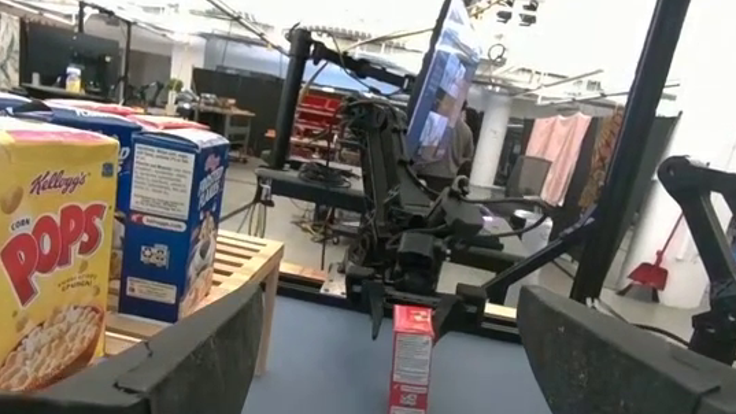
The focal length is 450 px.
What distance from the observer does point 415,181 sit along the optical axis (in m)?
0.738

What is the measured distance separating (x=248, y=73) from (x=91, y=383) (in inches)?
208.52

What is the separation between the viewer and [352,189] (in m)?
1.206

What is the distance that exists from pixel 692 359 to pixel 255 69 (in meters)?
5.306

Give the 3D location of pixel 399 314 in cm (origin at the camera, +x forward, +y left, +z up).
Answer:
(48.7, -3.4, -11.9)

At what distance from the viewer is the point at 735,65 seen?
3.672 m

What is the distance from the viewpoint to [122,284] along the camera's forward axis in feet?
0.909

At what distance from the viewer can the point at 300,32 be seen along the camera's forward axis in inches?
46.95

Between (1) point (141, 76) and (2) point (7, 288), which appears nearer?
(2) point (7, 288)

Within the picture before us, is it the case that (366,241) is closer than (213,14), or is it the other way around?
(366,241)

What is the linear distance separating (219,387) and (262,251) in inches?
15.86

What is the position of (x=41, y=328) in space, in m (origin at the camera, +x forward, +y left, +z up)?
(0.185, 0.143, -0.053)

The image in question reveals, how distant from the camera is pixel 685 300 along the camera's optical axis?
3.834 meters

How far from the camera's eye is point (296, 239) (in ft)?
12.270

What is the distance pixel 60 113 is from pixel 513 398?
587mm

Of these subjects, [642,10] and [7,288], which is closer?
[7,288]

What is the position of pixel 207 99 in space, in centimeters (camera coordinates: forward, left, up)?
(493.1, 179.3, 119.7)

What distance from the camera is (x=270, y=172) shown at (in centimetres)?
126.0

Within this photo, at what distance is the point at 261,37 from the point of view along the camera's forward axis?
475.1cm

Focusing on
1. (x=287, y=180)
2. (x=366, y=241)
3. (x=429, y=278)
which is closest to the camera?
(x=429, y=278)

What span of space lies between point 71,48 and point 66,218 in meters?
4.570

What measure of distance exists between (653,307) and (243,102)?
14.837 ft

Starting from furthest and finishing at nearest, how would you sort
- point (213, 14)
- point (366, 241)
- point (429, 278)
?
point (213, 14) > point (366, 241) > point (429, 278)
